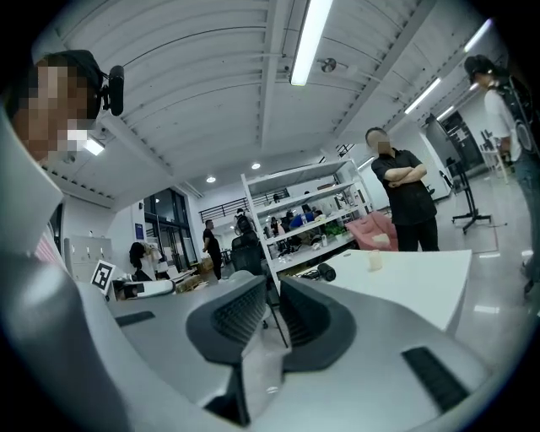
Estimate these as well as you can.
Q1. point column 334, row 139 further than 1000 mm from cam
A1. yep

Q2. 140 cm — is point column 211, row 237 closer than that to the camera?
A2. nope

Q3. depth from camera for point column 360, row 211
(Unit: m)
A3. ~2.219 m

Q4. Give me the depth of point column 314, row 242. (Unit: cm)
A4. ~235.1 cm

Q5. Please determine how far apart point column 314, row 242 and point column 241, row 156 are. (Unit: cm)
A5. ~218.1 cm

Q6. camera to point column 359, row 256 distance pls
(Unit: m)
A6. ~0.678 m

